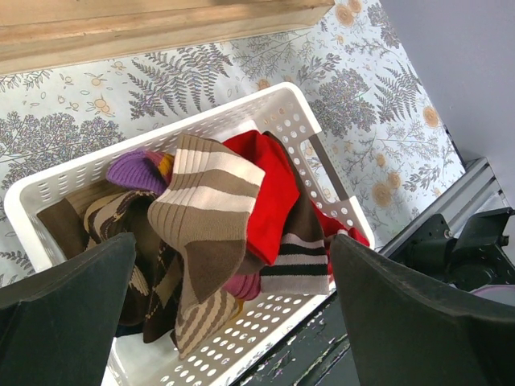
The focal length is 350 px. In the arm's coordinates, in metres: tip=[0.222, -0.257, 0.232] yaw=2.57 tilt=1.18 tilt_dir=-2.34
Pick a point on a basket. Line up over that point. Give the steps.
Basket: at (273, 112)
Where the gripper would land: (152, 263)
Error right in the picture ≈ 0.134 m
Error up in the picture ≈ 0.180 m
Picture right, in the arm's axes = (cos(yaw), sin(yaw)) = (cos(2.57), sin(2.57)) = (-0.841, 0.541)
Picture up, in the arm's axes = (-sin(yaw), cos(yaw)) = (-0.541, -0.841)
Move = error right × picture right + error up × picture up = 0.134 × (-0.841, 0.541) + 0.180 × (-0.541, -0.841) = (-0.210, -0.079) m
New position = tip + move = (0.222, -0.257) + (-0.210, -0.079) = (0.012, -0.336) m
Length of the move = √((-0.210)² + (-0.079)²) = 0.224 m
Lined up already (within 0.02 m)? 0.224 ≥ 0.02, so no
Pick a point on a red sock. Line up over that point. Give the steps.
Red sock: at (252, 145)
Where the gripper would land: (152, 263)
Error right in the picture ≈ 0.084 m
Error up in the picture ≈ 0.113 m
Picture right, in the arm's axes = (cos(yaw), sin(yaw)) = (cos(2.57), sin(2.57)) = (-0.841, 0.541)
Picture up, in the arm's axes = (-sin(yaw), cos(yaw)) = (-0.541, -0.841)
Move = error right × picture right + error up × picture up = 0.084 × (-0.841, 0.541) + 0.113 × (-0.541, -0.841) = (-0.132, -0.050) m
New position = tip + move = (0.222, -0.257) + (-0.132, -0.050) = (0.090, -0.307) m
Length of the move = √((-0.132)² + (-0.050)²) = 0.141 m
Lined up already (within 0.02 m)? 0.141 ≥ 0.02, so no
